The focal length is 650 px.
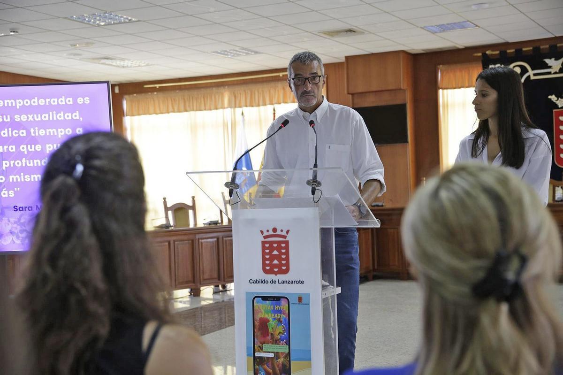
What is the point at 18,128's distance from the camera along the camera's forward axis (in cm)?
379

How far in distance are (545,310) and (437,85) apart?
9.58m

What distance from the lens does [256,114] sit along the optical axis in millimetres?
11500

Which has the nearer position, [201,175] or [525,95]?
[201,175]

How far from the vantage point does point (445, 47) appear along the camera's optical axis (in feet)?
32.6

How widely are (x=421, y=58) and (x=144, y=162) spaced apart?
5.38 m

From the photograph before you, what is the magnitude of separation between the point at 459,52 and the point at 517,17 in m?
2.08

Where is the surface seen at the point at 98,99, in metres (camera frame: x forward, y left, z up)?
(3.81, 1.08, 0.52)

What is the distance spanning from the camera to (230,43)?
9062mm

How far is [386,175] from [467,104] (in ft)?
5.35

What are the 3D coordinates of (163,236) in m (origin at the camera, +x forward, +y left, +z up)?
(8.03, 1.47, -0.60)

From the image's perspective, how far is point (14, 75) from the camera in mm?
10922

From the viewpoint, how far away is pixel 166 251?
802 cm

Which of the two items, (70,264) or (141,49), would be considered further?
(141,49)

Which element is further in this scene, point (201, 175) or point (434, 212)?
point (201, 175)

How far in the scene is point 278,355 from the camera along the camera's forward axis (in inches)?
101

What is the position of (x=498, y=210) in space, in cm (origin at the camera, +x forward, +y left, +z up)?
(84, -28, -3)

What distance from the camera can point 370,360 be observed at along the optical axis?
4.67m

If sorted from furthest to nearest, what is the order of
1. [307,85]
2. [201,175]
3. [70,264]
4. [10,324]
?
[307,85] > [201,175] > [10,324] > [70,264]

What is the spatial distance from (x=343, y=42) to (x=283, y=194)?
6958mm

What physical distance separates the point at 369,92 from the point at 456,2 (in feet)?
10.1

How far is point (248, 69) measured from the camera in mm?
11289

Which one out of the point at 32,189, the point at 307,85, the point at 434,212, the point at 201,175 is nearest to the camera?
the point at 434,212
